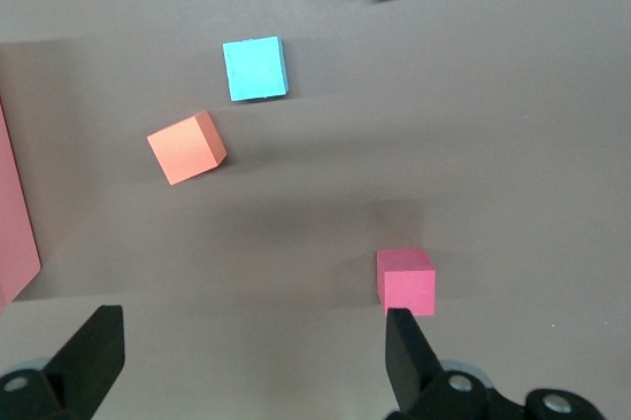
Measure how far the block at [187, 147] sits above or below the gripper's centerline in the wrist view. Answer: Up: 0.036 m
left or right of the jaws: the block at [187, 147] Answer: Left
